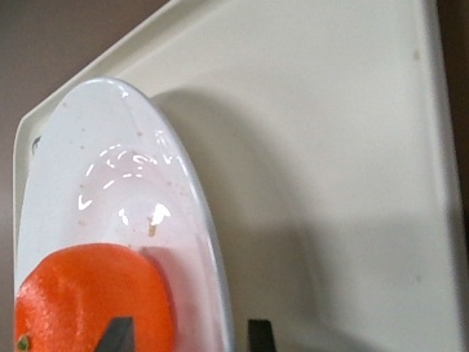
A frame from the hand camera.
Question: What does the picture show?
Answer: A round orange fruit sits on a shiny white dish on a cream tray, with dark gripper tips at the bottom edge.

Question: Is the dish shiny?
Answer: Yes, it reflects light.

Question: Depth estimate for the cream tray at (x=324, y=113), please. Round it.
Answer: 7 inches

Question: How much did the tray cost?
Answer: Can't tell from the photo.

